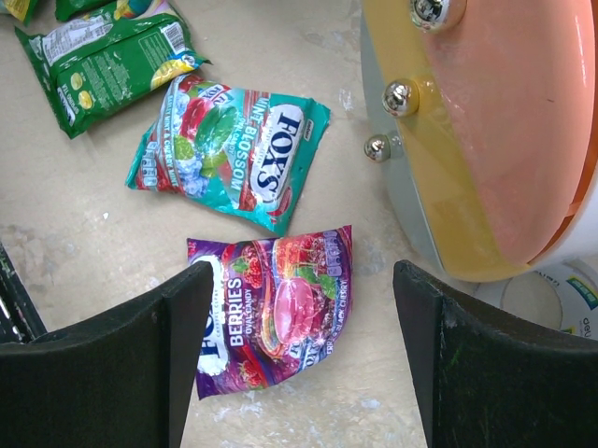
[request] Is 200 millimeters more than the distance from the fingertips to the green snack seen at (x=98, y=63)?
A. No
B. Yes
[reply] A.
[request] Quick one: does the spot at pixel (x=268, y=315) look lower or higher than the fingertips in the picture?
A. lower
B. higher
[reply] A.
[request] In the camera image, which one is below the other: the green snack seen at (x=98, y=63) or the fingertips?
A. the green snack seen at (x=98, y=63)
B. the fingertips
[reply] B.
